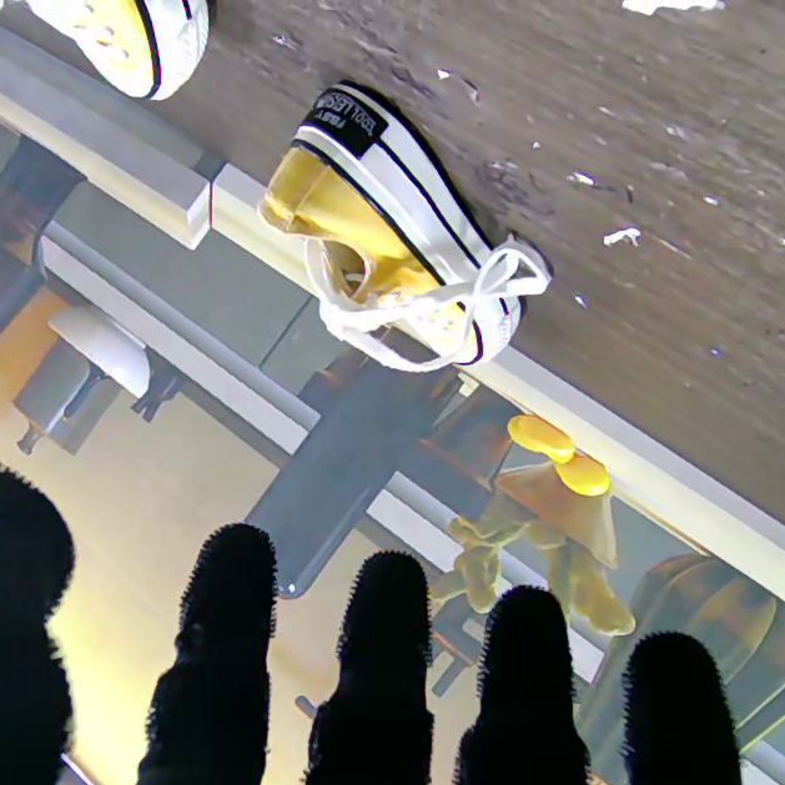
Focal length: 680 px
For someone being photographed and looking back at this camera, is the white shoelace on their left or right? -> Left.
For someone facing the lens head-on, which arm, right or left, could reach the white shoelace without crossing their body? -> Left.
